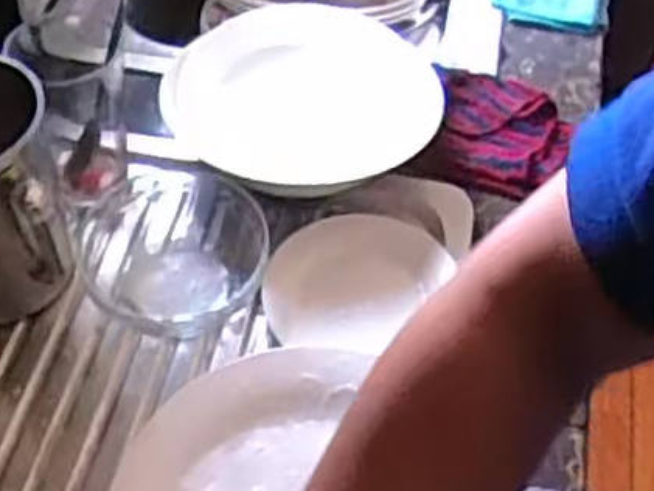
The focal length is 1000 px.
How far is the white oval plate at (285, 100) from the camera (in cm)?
88.5
